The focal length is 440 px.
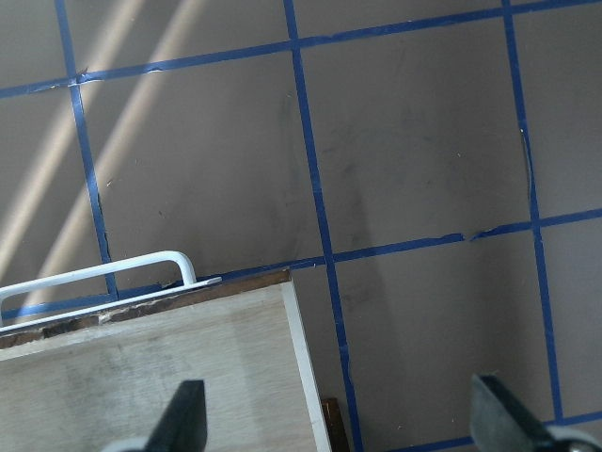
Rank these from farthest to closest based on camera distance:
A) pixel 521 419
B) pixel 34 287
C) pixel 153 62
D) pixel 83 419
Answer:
1. pixel 153 62
2. pixel 83 419
3. pixel 34 287
4. pixel 521 419

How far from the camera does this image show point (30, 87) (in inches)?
18.29

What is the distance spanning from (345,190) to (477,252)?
0.537ft

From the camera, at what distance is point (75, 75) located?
0.465m

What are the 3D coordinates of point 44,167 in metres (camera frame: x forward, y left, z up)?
(0.470, 0.278, 0.066)

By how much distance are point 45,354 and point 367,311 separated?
31.6 cm

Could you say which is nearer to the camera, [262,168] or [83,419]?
[83,419]

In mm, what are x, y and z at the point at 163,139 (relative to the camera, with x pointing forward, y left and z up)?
(472, 150, 95)

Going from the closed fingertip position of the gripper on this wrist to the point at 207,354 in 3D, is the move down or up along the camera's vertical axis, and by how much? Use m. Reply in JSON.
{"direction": "down", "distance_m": 0.050}

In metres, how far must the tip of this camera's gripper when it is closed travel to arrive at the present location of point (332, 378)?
0.353

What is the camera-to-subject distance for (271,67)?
46.9 centimetres

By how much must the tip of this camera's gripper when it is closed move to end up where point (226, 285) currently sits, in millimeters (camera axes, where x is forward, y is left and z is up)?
(150, 66, 17)

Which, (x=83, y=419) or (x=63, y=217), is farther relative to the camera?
(x=63, y=217)

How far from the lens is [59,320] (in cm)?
32.3

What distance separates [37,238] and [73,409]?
20.2 cm

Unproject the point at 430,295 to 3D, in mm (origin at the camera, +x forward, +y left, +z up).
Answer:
(491, -144, -76)

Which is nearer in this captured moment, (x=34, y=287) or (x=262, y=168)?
(x=34, y=287)

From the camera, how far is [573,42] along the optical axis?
1.558 ft

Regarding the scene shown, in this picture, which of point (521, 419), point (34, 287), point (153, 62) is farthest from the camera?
point (153, 62)

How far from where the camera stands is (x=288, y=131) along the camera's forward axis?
47.5cm

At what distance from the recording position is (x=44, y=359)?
370mm

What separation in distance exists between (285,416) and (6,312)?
13.34 inches

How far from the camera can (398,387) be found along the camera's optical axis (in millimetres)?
497

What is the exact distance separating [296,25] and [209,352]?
344 millimetres

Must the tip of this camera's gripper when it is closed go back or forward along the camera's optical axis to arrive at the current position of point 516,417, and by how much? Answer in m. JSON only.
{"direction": "back", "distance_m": 0.044}

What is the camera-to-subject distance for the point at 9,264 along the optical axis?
0.477 meters

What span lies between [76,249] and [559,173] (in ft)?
1.771
